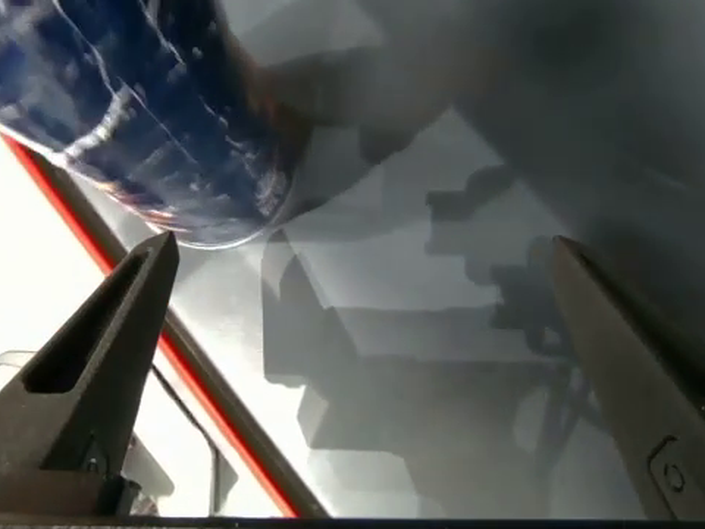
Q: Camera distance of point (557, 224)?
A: The depth is 20.4 cm.
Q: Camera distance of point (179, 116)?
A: The depth is 8.9 cm.
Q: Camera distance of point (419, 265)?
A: The depth is 19.9 cm.
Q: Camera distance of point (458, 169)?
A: The depth is 20.6 cm.
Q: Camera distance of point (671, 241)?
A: The depth is 20.4 cm.
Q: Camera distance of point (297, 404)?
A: The depth is 19.0 cm.
